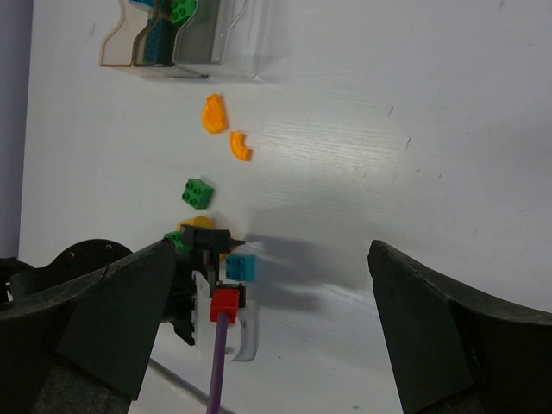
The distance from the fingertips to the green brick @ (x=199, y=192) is 31.2 cm.
